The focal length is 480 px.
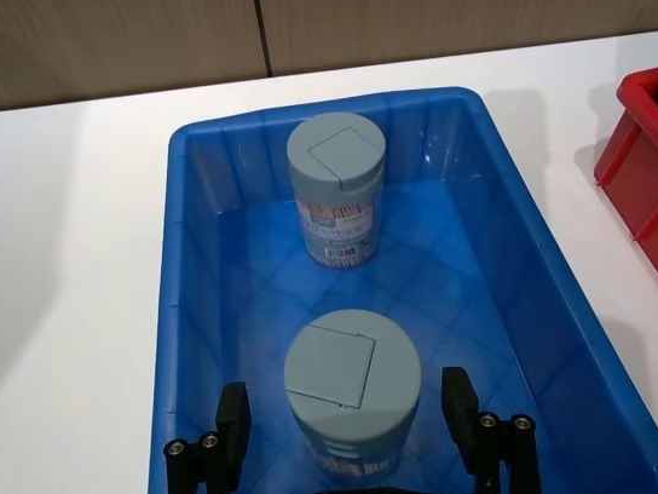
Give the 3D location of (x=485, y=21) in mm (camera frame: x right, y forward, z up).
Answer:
(129, 385, 185)

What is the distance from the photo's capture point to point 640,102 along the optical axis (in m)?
0.257

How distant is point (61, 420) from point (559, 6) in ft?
1.492

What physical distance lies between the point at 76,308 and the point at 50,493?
97mm

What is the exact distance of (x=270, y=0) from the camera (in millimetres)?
344

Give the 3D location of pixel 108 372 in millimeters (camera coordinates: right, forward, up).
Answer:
(-117, 251, -66)

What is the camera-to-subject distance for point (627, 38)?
0.412 meters

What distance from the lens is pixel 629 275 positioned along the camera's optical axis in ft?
0.899

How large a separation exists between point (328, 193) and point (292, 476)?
0.130m

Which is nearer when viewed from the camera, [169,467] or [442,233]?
[169,467]

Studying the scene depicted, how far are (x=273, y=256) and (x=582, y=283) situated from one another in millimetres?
178

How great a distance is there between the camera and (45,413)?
0.240 meters

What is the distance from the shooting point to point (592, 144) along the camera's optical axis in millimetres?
334

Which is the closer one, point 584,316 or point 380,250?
point 584,316

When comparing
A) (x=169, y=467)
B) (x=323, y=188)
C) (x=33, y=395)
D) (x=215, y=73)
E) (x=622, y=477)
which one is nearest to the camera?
(x=169, y=467)

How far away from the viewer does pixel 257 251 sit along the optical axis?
28.4 centimetres

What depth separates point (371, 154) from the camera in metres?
0.220

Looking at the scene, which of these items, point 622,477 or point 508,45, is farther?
point 508,45

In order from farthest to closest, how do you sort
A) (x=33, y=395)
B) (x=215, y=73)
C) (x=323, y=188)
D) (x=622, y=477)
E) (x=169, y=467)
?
(x=215, y=73), (x=33, y=395), (x=323, y=188), (x=622, y=477), (x=169, y=467)

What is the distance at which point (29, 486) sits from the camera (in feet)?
0.725

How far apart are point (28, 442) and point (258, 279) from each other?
0.452 ft

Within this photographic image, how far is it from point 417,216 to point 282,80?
18.1 cm

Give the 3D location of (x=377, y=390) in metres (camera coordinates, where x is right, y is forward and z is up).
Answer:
(0.016, 0.158, -0.047)
